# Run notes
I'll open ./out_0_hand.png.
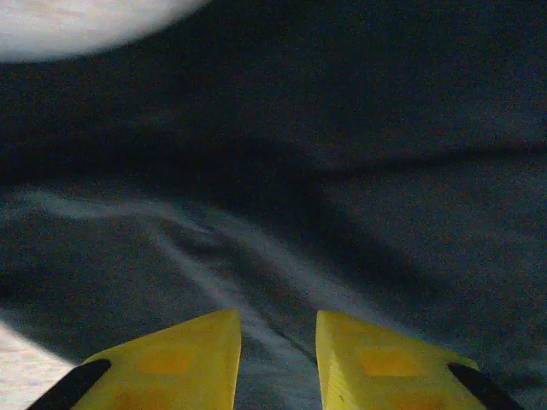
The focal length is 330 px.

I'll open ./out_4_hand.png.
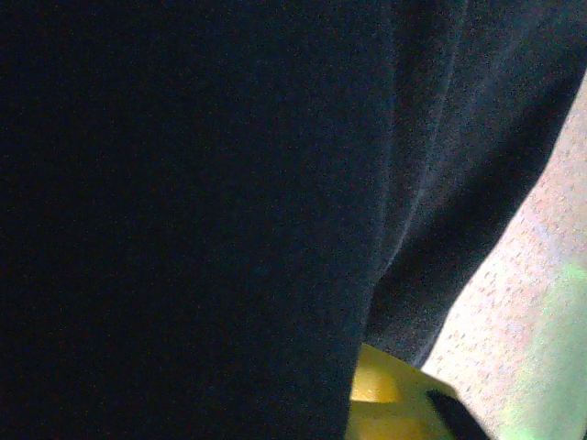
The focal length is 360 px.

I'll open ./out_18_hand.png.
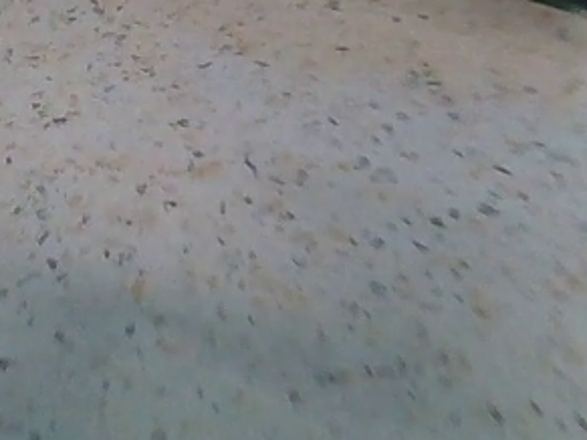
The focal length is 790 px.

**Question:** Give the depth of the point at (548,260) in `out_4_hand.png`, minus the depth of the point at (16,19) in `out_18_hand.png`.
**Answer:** 80mm

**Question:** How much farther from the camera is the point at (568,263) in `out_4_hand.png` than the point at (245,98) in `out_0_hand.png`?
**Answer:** 213mm

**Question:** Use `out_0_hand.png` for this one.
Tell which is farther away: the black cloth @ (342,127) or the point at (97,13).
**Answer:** The black cloth @ (342,127)

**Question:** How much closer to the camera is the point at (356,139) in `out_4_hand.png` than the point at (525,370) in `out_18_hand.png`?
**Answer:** 102mm

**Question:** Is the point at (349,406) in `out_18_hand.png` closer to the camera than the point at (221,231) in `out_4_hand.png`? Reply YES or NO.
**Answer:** NO

